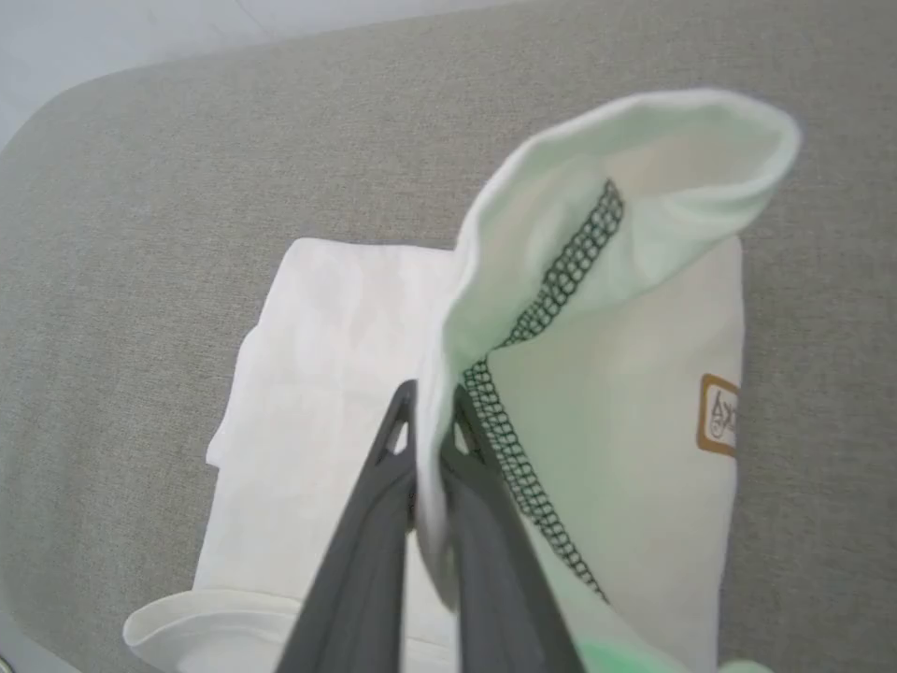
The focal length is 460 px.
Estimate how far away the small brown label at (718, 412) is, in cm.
14.7
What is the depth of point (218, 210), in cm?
28.6
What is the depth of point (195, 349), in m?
0.247
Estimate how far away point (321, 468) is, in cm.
20.1
